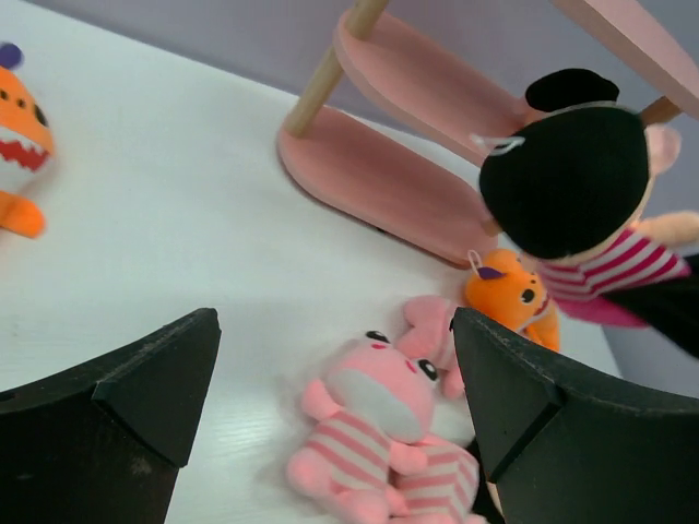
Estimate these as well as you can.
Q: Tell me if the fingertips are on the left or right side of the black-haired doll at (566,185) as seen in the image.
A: left
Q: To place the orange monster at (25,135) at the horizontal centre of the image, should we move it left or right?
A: right
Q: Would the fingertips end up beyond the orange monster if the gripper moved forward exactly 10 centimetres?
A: no
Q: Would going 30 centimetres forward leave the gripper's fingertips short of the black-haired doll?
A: no
